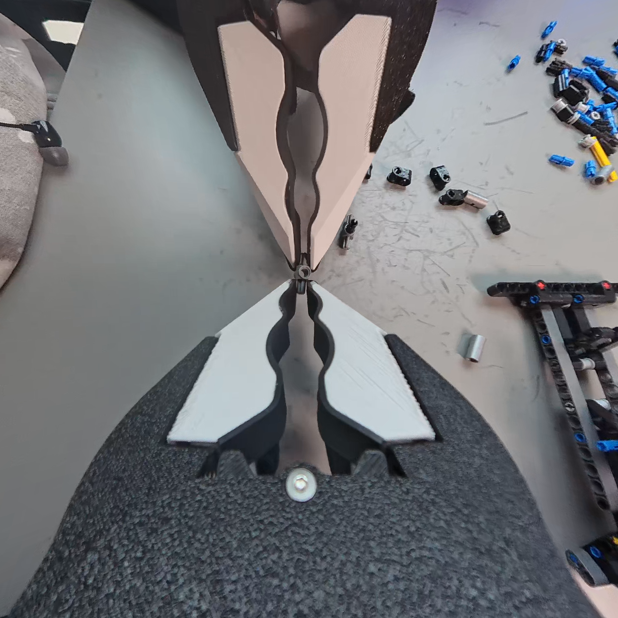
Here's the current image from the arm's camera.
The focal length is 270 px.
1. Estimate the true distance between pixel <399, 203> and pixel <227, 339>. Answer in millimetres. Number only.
156
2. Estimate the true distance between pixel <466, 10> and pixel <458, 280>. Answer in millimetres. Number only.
248
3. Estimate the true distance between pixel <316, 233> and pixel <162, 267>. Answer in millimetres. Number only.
92
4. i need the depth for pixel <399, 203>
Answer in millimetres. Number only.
189
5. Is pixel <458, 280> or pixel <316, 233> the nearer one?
pixel <316, 233>
